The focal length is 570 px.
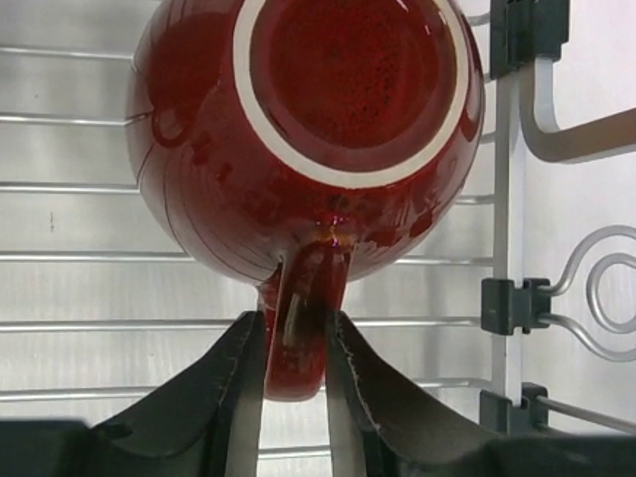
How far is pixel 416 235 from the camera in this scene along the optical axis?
0.494 ft

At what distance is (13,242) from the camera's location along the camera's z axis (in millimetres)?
223

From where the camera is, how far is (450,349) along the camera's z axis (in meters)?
0.269

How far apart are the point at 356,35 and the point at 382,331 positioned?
0.158 meters

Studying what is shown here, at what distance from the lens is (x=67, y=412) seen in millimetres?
226

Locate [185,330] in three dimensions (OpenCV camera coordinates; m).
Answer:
(-0.056, 0.039, 0.239)

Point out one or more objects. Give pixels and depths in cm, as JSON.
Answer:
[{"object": "red mug", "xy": [311, 92], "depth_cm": 12.8}]

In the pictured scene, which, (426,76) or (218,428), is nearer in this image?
(218,428)

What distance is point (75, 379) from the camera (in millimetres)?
227

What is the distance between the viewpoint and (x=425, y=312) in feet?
0.874

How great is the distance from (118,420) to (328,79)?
0.281 ft

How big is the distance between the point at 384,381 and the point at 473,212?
0.191 meters

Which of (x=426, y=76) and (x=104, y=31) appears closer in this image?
(x=426, y=76)

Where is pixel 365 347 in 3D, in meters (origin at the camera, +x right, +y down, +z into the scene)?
(0.009, 0.022, 0.114)

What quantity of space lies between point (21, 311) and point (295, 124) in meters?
0.159

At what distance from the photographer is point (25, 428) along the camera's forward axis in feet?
0.111

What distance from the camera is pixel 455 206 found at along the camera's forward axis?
27.0cm
